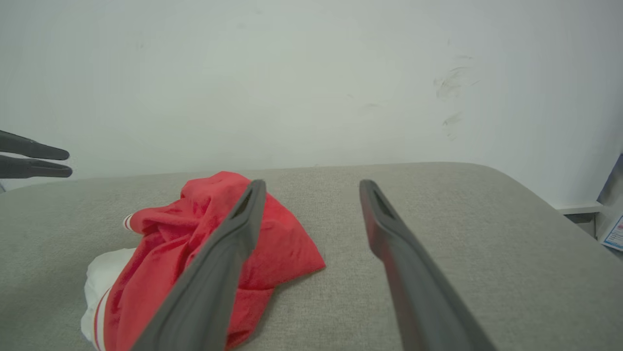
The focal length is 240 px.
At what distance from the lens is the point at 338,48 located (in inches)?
20.93

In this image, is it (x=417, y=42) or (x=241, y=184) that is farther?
(x=417, y=42)

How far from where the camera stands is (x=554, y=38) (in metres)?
0.499

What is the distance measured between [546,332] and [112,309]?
1.099 ft

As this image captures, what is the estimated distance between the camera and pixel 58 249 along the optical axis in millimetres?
289

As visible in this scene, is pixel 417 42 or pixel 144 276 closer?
pixel 144 276

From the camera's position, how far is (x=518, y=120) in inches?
22.99

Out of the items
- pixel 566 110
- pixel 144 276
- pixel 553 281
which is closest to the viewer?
pixel 144 276

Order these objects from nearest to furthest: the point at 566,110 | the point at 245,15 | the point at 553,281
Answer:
the point at 553,281 → the point at 245,15 → the point at 566,110

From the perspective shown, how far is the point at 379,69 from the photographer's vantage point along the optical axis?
0.548 metres

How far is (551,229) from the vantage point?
0.273m

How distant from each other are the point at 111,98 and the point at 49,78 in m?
0.174

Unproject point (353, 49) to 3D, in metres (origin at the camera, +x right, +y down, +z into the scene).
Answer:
(0.096, -0.281, 0.532)

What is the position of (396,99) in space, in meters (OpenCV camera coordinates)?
(0.209, -0.180, 0.576)

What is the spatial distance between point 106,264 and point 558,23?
2.973ft

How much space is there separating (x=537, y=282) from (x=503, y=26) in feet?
1.813

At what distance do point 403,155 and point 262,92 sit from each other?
1.330 ft

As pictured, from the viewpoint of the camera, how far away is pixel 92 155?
678 millimetres

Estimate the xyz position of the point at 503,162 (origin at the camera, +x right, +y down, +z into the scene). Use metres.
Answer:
(0.529, -0.030, 0.637)

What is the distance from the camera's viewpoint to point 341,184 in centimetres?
38.6

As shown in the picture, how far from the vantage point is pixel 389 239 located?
76mm

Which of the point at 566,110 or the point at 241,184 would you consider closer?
the point at 241,184

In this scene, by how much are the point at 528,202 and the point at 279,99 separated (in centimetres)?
51.8
